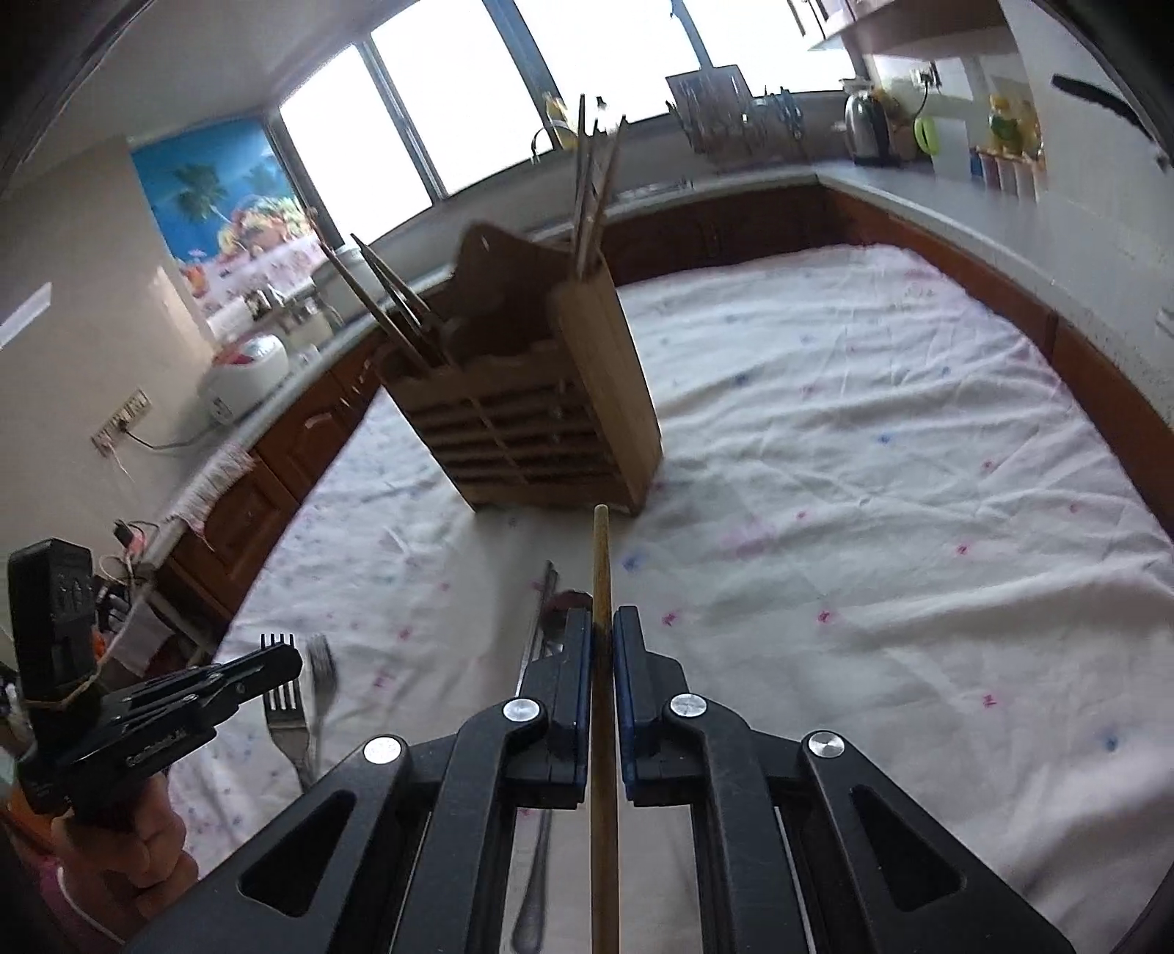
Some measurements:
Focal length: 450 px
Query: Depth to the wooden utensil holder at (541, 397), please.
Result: approximately 23.0 centimetres
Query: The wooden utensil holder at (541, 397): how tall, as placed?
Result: approximately 15.7 centimetres
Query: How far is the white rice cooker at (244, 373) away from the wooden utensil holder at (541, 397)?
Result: approximately 133.0 centimetres
